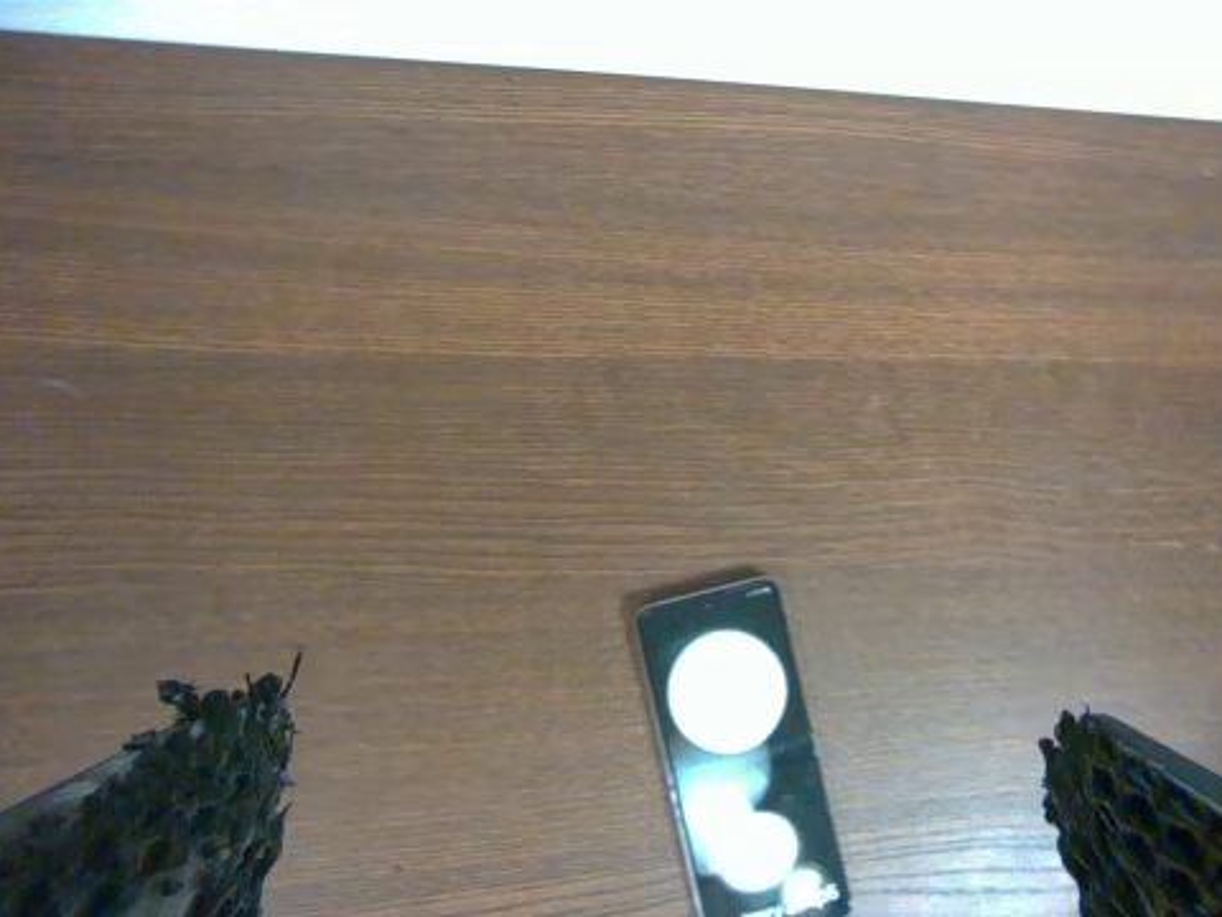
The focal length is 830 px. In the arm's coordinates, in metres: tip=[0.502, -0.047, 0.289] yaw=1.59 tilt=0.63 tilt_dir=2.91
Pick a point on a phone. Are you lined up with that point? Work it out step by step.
Phone: at (716, 645)
Spot straight below the gripper: (567, 629)
Gap right in the picture ≈ 0.071 m
Gap up in the picture ≈ -0.007 m
Picture right, in the arm's axes = (cos(yaw), sin(yaw)) = (cos(1.59), sin(1.59)) = (-0.019, 1.000)
Picture up, in the arm's axes = (-sin(yaw), cos(yaw)) = (-1.000, -0.019)
Move = gap right · picture right + gap up · picture up = 0.071 · (-0.019, 1.000) + (-0.007) · (-1.000, -0.019) = (0.006, 0.071) m
New position = tip + move = (0.502, -0.047) + (0.006, 0.071) = (0.508, 0.024) m
Distance to move = √(0.006² + 0.071²) = 0.071 m
Lined up (within 0.02 m)? 0.071 ≥ 0.02, so no
